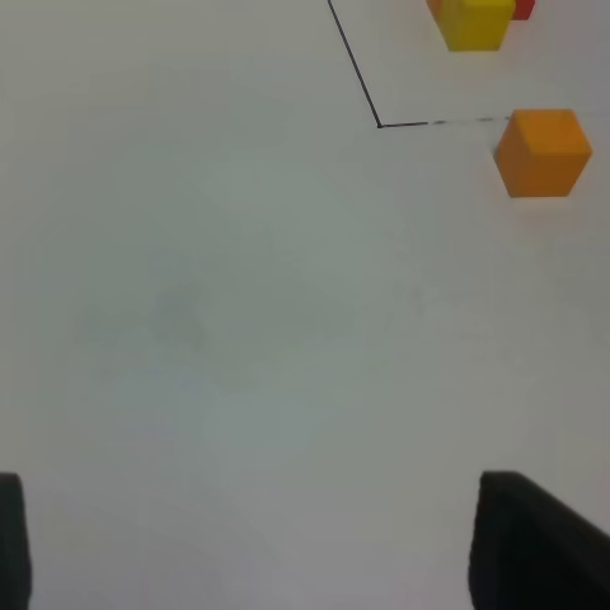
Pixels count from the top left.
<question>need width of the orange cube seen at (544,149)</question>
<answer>The orange cube seen at (544,149): about 6.0 cm.</answer>
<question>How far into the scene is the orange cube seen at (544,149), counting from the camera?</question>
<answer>47.8 cm.</answer>
